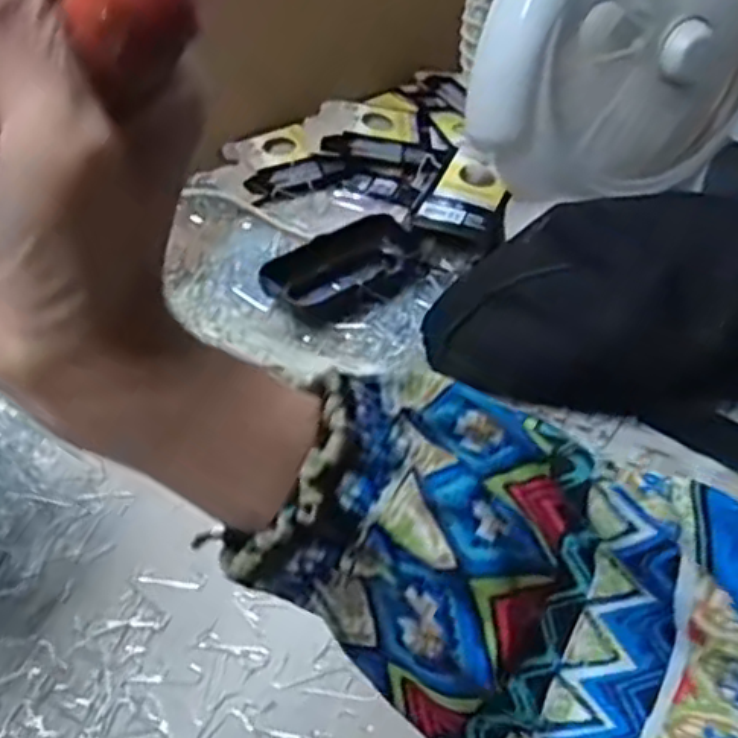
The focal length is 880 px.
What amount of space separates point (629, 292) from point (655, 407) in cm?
7.0

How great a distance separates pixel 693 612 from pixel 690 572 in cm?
1.0

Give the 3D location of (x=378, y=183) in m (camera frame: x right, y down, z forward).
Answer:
(0.006, -0.142, 0.673)

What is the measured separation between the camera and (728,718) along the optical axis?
237 mm

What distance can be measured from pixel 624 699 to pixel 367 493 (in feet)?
0.30

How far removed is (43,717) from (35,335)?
236mm

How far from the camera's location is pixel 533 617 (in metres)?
0.26

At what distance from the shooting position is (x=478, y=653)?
24.5 centimetres

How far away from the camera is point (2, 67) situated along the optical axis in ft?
0.60

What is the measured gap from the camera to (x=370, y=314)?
57.0 centimetres

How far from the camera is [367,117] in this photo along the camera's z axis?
0.70 meters

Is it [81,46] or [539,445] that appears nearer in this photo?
[81,46]

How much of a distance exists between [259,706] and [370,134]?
44.9 cm

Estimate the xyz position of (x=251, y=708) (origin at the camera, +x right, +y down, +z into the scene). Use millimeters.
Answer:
(-51, 146, 381)

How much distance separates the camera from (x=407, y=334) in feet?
1.83

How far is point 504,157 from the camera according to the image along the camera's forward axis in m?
0.57

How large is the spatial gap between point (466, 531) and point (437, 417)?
0.139 ft

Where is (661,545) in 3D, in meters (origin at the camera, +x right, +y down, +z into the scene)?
(0.080, 0.048, 0.245)

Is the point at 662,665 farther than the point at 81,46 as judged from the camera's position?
Yes

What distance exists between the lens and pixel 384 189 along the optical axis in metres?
0.67
